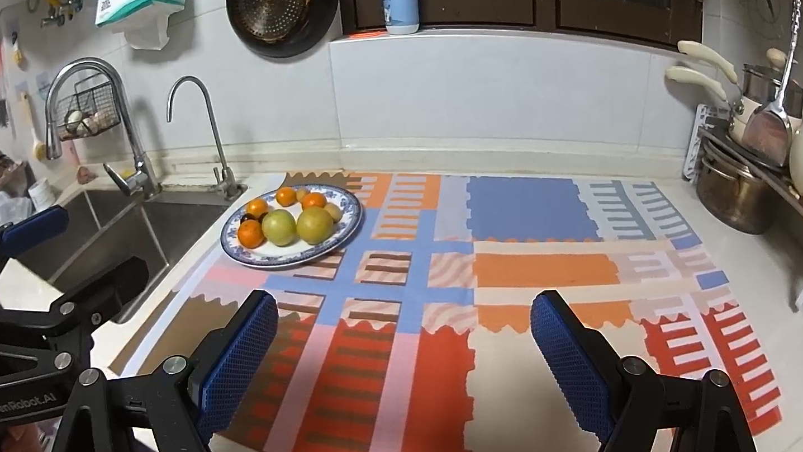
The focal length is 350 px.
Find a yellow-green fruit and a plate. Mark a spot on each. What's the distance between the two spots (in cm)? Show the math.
Yellow-green fruit: at (313, 224), depth ≈ 43.3 cm
Plate: at (264, 257), depth ≈ 42.1 cm
Difference across the image ≈ 8.0 cm
Depth difference = 43.3 − 42.1 = 1.2 cm
Total distance = √(difference across the image² + depth difference²) = √(8.0² + 1.2²) = 8.1 cm
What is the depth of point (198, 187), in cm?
66.7
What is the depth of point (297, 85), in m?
0.600
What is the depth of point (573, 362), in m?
0.077
